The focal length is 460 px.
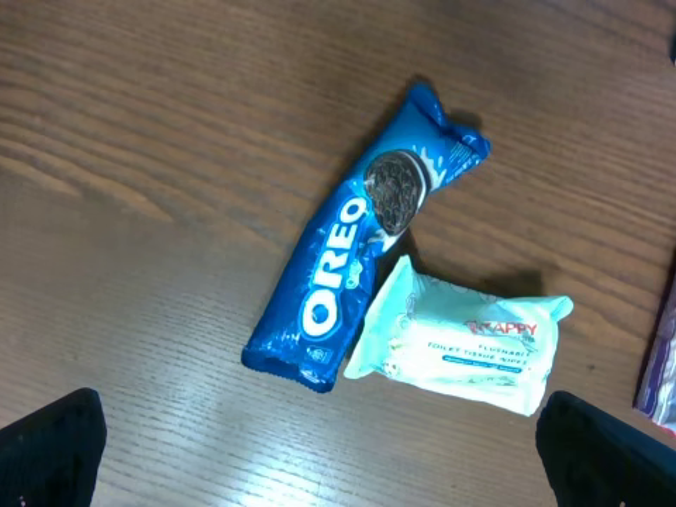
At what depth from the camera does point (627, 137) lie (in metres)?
0.30

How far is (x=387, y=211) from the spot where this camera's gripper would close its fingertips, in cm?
18.2

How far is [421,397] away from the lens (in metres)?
0.30

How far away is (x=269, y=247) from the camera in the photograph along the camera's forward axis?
11.48 inches

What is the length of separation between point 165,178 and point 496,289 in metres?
0.22

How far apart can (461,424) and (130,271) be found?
0.783ft

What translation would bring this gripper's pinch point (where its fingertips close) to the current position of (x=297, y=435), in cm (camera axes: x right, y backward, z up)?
(-2.2, -20.5, -8.6)

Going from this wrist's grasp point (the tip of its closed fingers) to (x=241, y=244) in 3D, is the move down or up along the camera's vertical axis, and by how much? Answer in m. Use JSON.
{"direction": "up", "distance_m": 0.040}

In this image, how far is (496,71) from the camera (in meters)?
0.29

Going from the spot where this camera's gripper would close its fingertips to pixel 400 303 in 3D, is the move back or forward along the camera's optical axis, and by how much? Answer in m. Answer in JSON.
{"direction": "forward", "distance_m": 0.171}

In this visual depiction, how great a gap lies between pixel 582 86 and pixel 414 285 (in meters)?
0.17

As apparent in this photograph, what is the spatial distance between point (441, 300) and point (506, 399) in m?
0.07

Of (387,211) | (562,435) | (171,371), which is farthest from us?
(171,371)

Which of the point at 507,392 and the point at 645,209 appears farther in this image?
the point at 645,209

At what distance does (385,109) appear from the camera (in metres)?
0.29

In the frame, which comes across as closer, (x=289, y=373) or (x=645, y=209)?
(x=289, y=373)

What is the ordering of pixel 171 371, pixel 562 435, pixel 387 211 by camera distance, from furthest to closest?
pixel 171 371 → pixel 387 211 → pixel 562 435

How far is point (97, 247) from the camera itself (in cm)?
28.5

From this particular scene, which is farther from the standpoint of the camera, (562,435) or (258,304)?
(258,304)

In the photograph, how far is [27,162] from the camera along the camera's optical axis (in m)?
0.28

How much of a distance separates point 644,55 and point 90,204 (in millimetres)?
366

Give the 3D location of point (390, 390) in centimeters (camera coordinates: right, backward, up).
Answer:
(3.4, -30.2, -9.0)

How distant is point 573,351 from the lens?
1.007 ft

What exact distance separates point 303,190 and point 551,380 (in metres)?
0.21

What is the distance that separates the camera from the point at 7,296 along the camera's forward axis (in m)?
0.28

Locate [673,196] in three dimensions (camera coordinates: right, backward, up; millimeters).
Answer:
(219, -304, 37)

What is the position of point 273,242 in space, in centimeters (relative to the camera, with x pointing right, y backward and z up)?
(-4.1, -29.2, 0.7)
